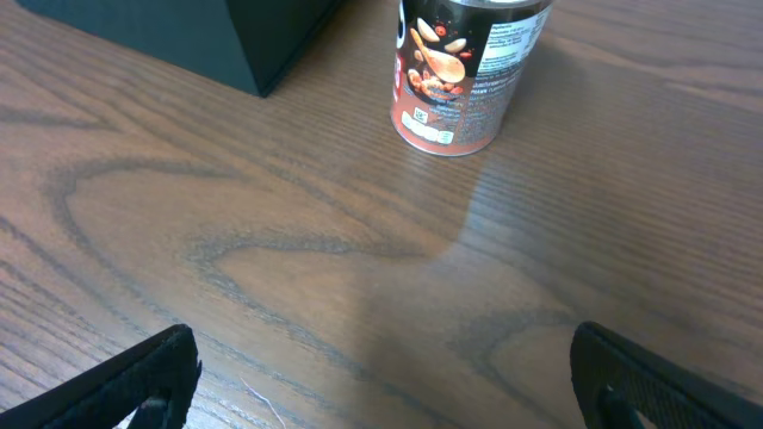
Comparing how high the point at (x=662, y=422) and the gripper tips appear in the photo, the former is lower.
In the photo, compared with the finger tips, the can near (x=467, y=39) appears higher.
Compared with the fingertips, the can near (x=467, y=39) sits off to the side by 35 mm right.
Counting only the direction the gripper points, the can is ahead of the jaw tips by 98 mm.
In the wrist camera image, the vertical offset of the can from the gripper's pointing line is 70 mm up.
